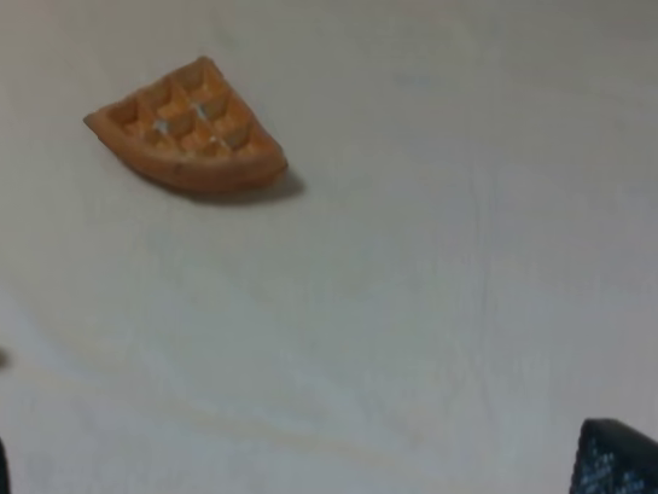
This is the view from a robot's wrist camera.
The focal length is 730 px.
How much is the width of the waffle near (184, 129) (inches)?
2.7 inches.

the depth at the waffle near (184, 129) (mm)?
413 millimetres.

